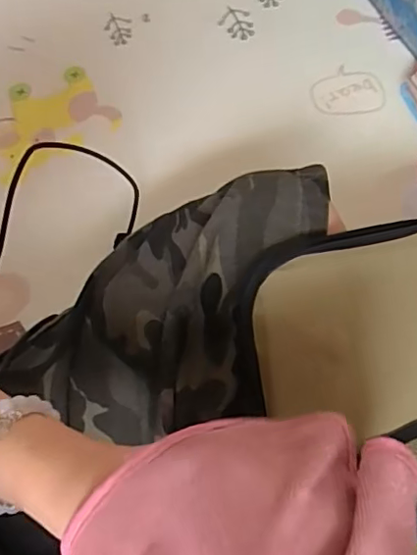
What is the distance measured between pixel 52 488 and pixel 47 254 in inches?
17.46

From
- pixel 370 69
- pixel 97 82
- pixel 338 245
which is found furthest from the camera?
pixel 97 82

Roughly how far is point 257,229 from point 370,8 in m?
0.51

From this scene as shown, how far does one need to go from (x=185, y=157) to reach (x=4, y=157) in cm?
22.3

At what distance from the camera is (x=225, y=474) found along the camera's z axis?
0.20m

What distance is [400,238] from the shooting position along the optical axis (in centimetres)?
40.6

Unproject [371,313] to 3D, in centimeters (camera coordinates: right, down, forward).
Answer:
(12.4, 2.7, 40.0)

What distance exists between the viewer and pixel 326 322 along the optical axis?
0.37 meters

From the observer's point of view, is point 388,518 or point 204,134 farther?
point 204,134

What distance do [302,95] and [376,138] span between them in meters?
0.11

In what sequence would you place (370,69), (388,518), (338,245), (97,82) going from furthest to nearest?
(97,82)
(370,69)
(338,245)
(388,518)

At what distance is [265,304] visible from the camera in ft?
1.15

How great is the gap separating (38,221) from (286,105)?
0.33 meters

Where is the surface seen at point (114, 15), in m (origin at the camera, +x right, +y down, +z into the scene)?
(-0.127, -0.364, 0.782)

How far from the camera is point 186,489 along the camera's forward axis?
0.20 m

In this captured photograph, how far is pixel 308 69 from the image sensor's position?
69.0 centimetres

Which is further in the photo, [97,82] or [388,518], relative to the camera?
[97,82]

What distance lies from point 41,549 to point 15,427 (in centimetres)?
14.6

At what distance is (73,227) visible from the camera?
0.65 metres

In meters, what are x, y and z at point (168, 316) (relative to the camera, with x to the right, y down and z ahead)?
(-0.024, 0.025, 0.351)

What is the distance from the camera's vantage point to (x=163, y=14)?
77.2cm

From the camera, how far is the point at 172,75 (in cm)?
73.8

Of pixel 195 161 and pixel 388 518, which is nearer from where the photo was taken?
pixel 388 518
